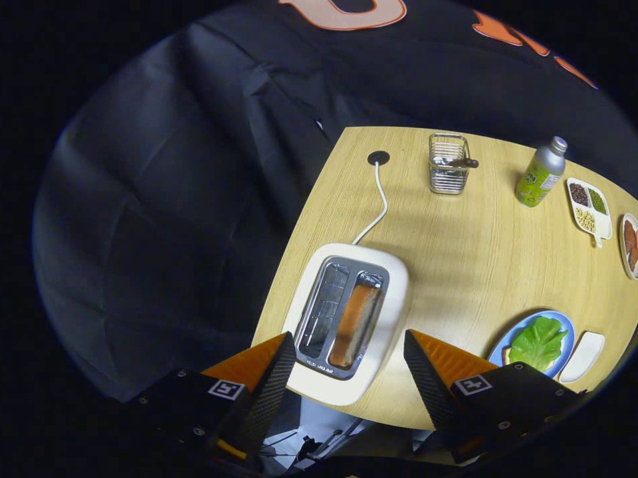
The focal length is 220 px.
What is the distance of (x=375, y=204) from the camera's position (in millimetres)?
459

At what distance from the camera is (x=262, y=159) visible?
0.77 meters

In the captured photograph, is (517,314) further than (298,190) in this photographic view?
No

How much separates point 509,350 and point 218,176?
86.0 centimetres

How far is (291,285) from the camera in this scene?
0.47 meters

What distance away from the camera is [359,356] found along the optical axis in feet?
0.64

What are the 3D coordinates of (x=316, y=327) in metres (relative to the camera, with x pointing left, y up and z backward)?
(0.005, -0.121, -0.240)

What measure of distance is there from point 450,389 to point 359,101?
0.90m

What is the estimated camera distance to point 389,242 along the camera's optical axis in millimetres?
409

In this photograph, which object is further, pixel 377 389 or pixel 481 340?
pixel 377 389

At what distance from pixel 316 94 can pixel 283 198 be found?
504 mm

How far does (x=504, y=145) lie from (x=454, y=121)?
206 mm

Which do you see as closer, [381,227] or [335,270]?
[335,270]

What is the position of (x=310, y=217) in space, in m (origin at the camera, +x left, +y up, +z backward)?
(0.022, 0.060, -0.524)

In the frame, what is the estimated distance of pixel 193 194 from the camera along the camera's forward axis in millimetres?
544

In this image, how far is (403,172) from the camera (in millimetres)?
459

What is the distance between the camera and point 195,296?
0.56 m

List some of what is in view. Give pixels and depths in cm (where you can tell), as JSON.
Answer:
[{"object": "blue plate", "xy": [567, 326]}, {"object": "empty white tray", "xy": [583, 355]}, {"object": "table", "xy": [462, 265], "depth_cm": 32.5}, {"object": "leafy greens", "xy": [538, 342]}, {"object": "white toaster", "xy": [392, 285], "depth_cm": 21.4}]
